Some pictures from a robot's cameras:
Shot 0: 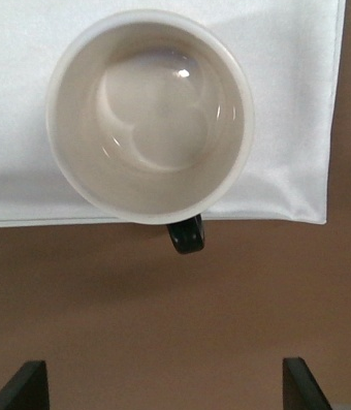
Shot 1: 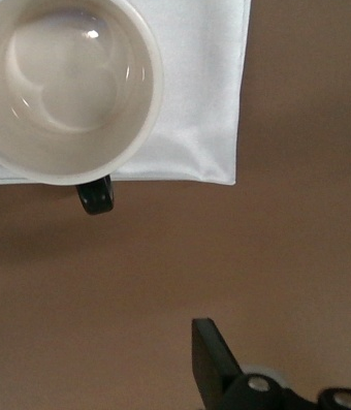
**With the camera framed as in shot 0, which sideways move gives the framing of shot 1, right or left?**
Right

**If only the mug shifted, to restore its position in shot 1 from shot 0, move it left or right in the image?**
Left

